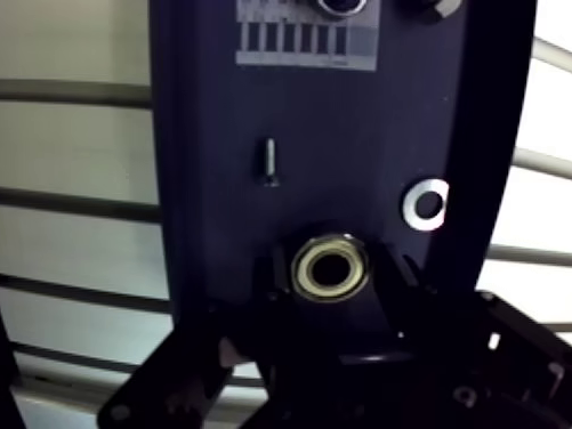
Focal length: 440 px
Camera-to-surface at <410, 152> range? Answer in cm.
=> Approximately 16.7 cm.
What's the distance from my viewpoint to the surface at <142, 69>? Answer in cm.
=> Approximately 15.0 cm.
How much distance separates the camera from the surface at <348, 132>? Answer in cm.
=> Approximately 16.2 cm.
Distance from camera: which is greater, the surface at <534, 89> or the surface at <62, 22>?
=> The surface at <534, 89>.
